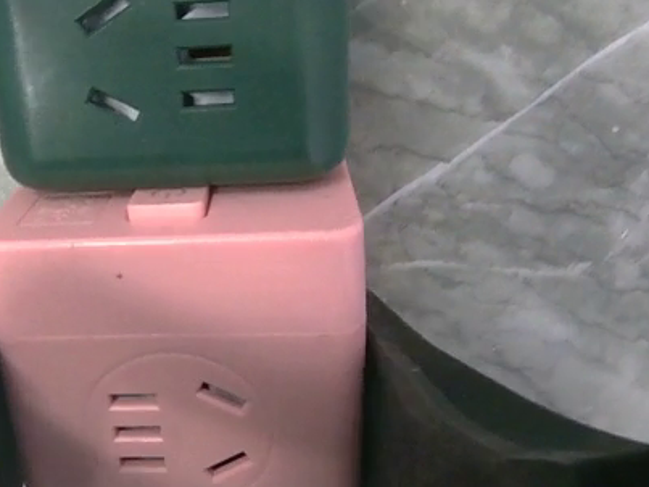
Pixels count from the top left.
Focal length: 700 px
<question>The surface at (313, 212) nearer to the lens than the surface at (538, 255)? True or false?</question>
<answer>True</answer>
<question>Distance of the surface at (538, 255) relative to the surface at (364, 197) (cm)? Number only.</question>
<answer>4.2</answer>
<question>am i right that the surface at (55, 136) is further from camera than the surface at (364, 197)
True or false?</question>
<answer>False</answer>
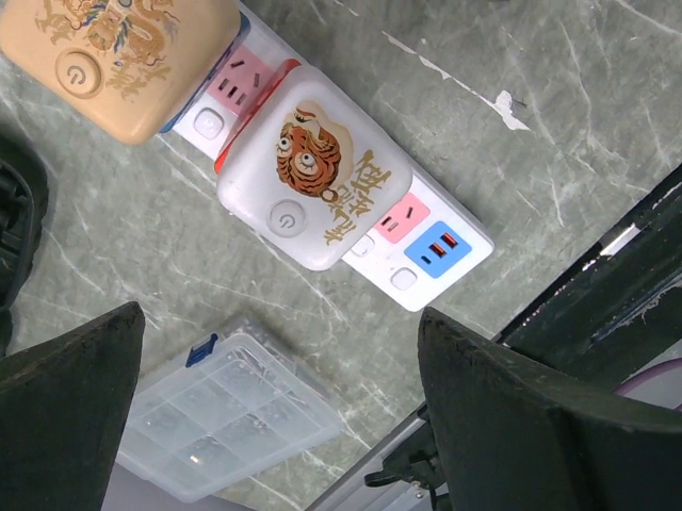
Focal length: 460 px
<question>The surface at (469, 23) nearer to the lens than the surface at (50, 373)? True or false?</question>
<answer>False</answer>
<question>Distance of the surface at (469, 23) relative to the surface at (619, 265) (cm)? Number only.</question>
<answer>21.8</answer>
<question>am i right that the surface at (336, 253) is further from camera than the surface at (619, 265)
True or false?</question>
<answer>False</answer>
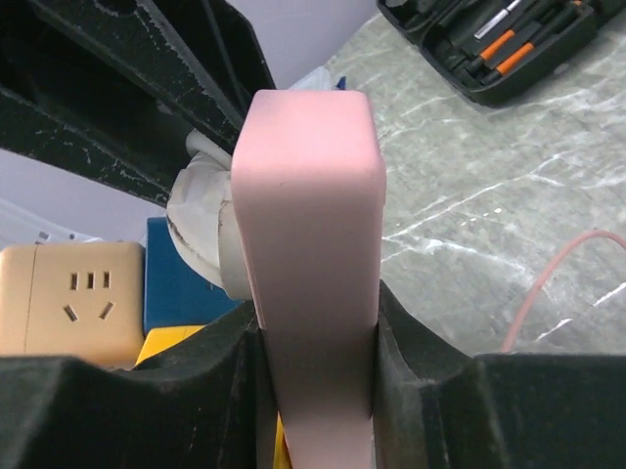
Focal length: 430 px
<question>The surface at (160, 161) nearer to the lens than the surface at (2, 60)? True or false?</question>
<answer>False</answer>
<question>Distance of the surface at (459, 162) relative to the surface at (160, 161) (cm)? Number only.</question>
<answer>30.8</answer>
<question>am i right that the surface at (537, 114) is further from camera than the surface at (117, 314)
True or false?</question>
<answer>True</answer>
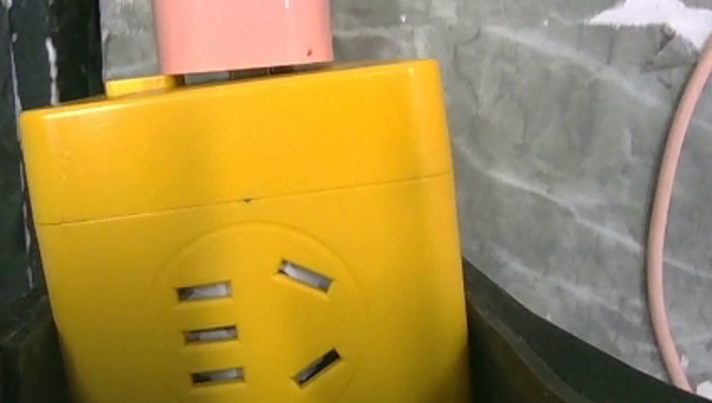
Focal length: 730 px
<question>The surface at (271, 340) nearer to the lens than the surface at (630, 62)? True or false?</question>
<answer>True</answer>
<question>Distance of the surface at (398, 125) relative to the surface at (496, 173) (cm)? Number only.</question>
<answer>6.7</answer>
<question>am i right that the surface at (496, 173) is further from camera than the surface at (78, 108)
True or false?</question>
<answer>True</answer>
